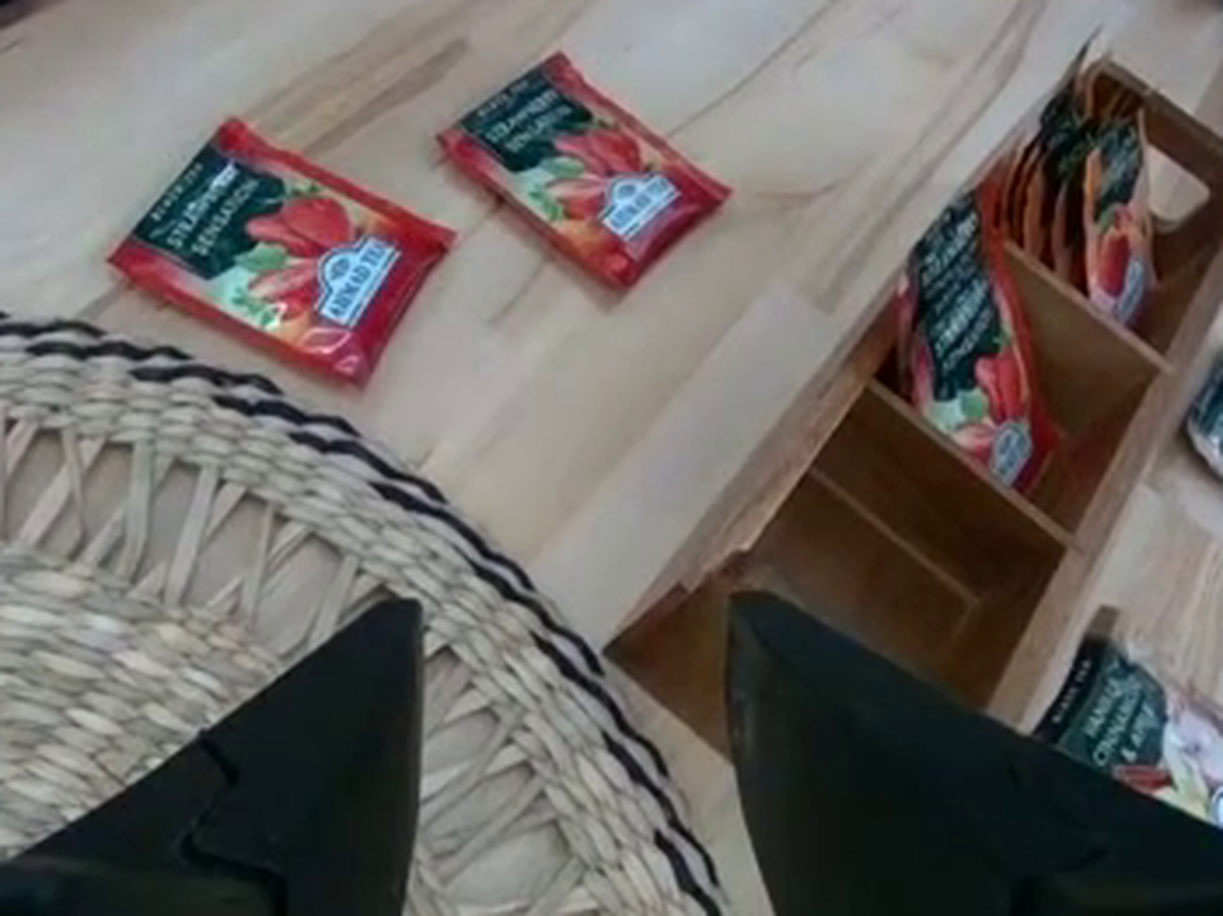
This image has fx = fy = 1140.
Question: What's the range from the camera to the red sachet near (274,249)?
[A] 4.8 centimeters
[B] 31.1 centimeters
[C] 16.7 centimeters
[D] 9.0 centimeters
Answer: [B]

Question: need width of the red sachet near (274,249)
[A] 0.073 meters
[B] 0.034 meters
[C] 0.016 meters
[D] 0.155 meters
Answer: [A]

